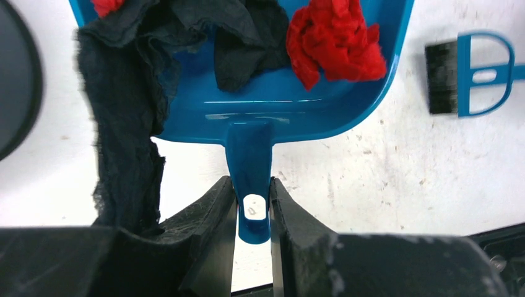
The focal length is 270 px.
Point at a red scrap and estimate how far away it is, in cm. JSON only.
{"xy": [332, 43], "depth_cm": 9.6}
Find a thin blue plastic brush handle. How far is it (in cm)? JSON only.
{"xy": [509, 71], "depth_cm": 29.2}
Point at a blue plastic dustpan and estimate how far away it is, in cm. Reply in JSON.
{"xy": [261, 117], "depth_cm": 12.2}
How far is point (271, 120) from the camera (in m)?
0.121
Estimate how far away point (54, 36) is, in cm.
29.8
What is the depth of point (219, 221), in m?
0.096
